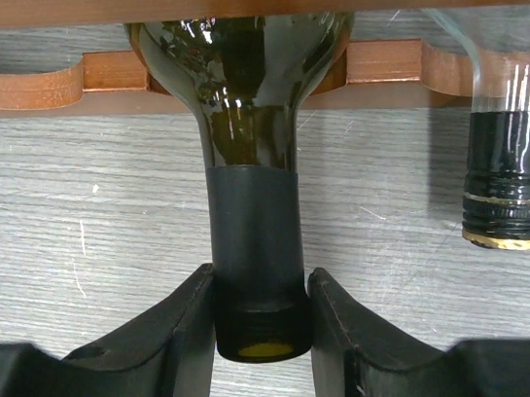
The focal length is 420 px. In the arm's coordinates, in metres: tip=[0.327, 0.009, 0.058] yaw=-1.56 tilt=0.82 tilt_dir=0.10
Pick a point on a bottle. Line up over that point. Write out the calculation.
Bottle: at (242, 67)
Spot straight below the gripper: (261, 275)
Gap right in the picture ≈ -0.001 m
Gap up in the picture ≈ 0.062 m
Picture right, in the arm's axes = (cos(yaw), sin(yaw)) = (cos(-1.56), sin(-1.56)) = (0.011, -1.000)
Picture up, in the arm's axes = (-sin(yaw), cos(yaw)) = (1.000, 0.011)
Move = gap right × picture right + gap up × picture up = -0.001 × (0.011, -1.000) + 0.062 × (1.000, 0.011) = (0.062, 0.002) m
New position = tip + move = (0.327, 0.009) + (0.062, 0.002) = (0.389, 0.011) m
Length of the move = √(0.062² + 0.002²) = 0.062 m
Lined up already (within 0.02 m)? 0.062 ≥ 0.02, so no
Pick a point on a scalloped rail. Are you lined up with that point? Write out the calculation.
Scalloped rail: at (391, 73)
Spot straight below the gripper: (261, 275)
Gap right in the picture ≈ 0.044 m
Gap up in the picture ≈ 0.070 m
Picture right, in the arm's axes = (cos(yaw), sin(yaw)) = (cos(-1.56), sin(-1.56)) = (0.011, -1.000)
Picture up, in the arm's axes = (-sin(yaw), cos(yaw)) = (1.000, 0.011)
Move = gap right × picture right + gap up × picture up = 0.044 × (0.011, -1.000) + 0.070 × (1.000, 0.011) = (0.070, -0.043) m
New position = tip + move = (0.327, 0.009) + (0.070, -0.043) = (0.397, -0.034) m
Length of the move = √(0.070² + (-0.043)²) = 0.082 m
Lined up (within 0.02 m)? 0.082 ≥ 0.02, so no
